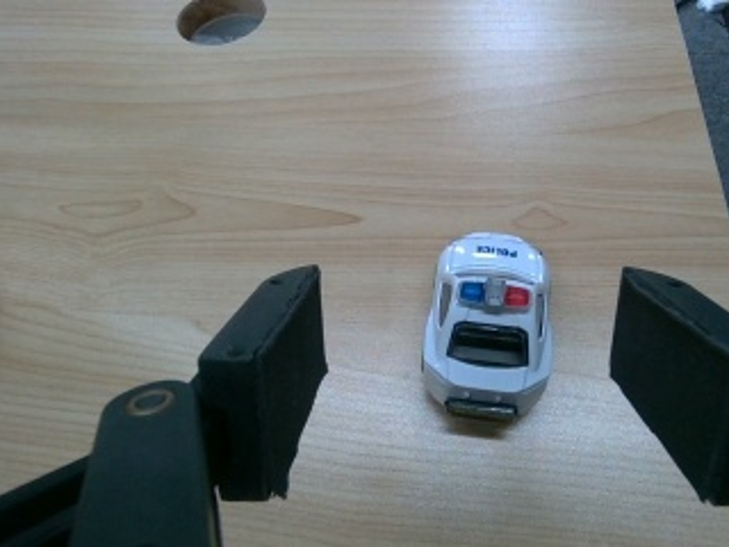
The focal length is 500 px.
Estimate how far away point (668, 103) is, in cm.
23.3
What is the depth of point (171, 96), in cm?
24.8
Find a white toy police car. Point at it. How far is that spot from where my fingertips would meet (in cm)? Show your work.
Where the fingertips would meet: at (464, 301), depth ≈ 11.2 cm
White toy police car: at (486, 336), depth ≈ 14.9 cm
Forward = object depth - fingertip depth = 14.9 - 11.2 = 3.7 cm
Right of the fingertips ≈ 1.0 cm
Down from the fingertips ≈ 1.3 cm
Total distance = √(forward² + right² + down²) = √(3.7² + 1.0² + 1.3²) = 4.0 cm
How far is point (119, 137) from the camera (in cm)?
23.5
